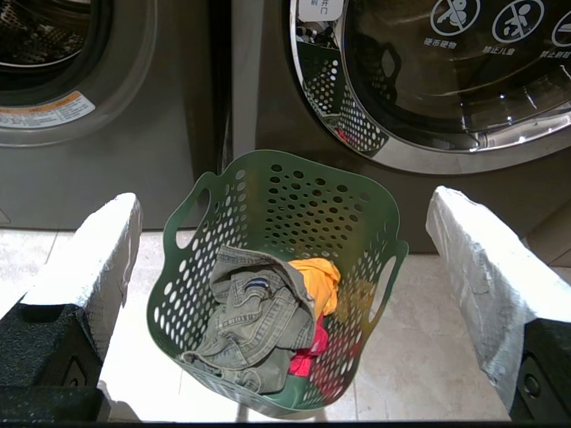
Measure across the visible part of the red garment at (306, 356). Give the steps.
Real size ≈ 10.9 cm
Endpoints: (295, 375), (324, 329)
Apparent size = sqrt((324 - 295)^2 + (375 - 329)^2) = 54 px
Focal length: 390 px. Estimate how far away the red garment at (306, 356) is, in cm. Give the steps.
Distance = focal length * real size / apparent size = 390 * 10.9 / 54 = 78.7 cm
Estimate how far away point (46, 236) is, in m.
0.91
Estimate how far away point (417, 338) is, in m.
0.81
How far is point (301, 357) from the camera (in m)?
0.73
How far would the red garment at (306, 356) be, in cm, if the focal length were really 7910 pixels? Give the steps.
Distance = focal length * real size / apparent size = 7910 * 10.9 / 54 = 1596.6 cm
